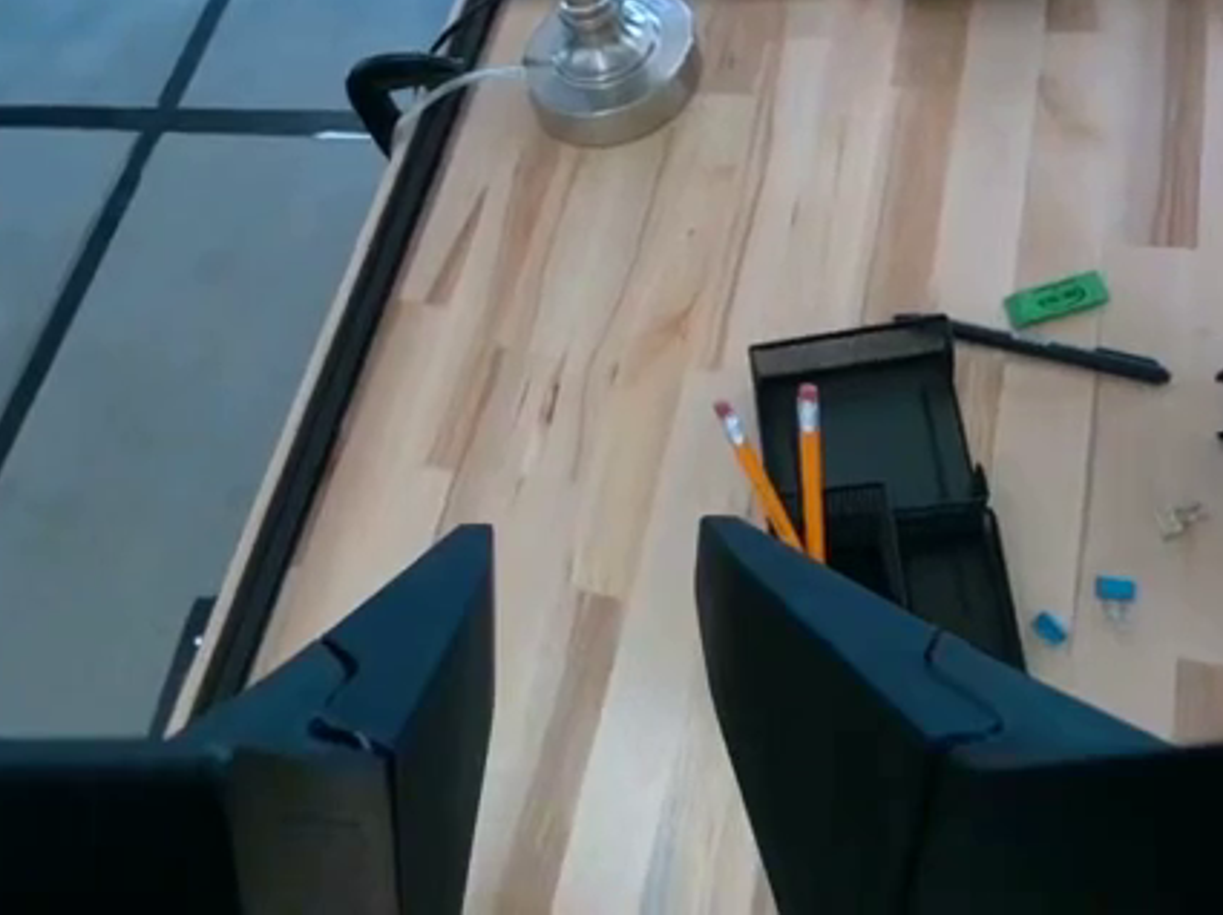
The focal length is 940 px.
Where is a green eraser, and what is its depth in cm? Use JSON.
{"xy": [1074, 294], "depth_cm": 51.1}
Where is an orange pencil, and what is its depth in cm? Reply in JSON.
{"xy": [812, 444], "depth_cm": 40.1}
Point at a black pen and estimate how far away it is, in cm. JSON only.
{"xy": [1100, 358], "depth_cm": 49.2}
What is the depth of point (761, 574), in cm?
8.7
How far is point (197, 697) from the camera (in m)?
0.58
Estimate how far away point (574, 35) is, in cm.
64.7
